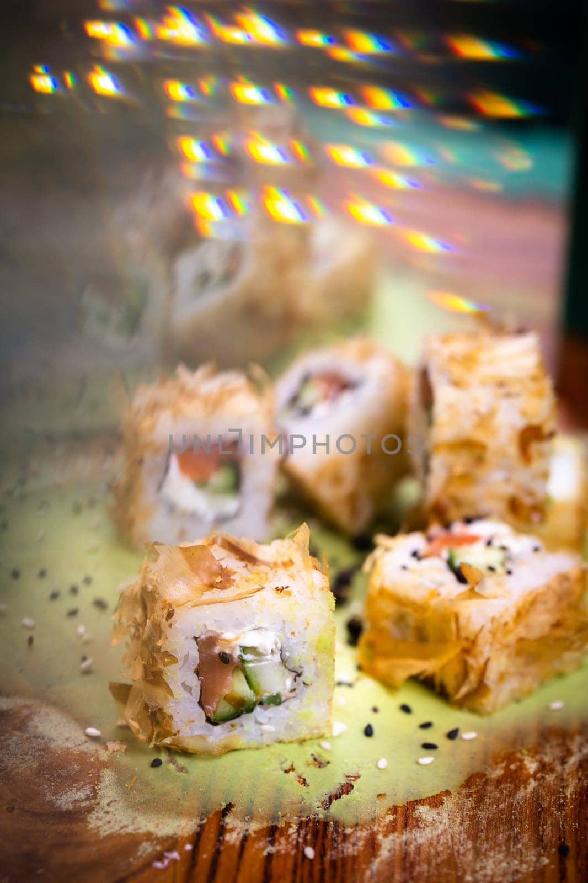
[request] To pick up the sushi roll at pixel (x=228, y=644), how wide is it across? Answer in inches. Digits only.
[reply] 1.6
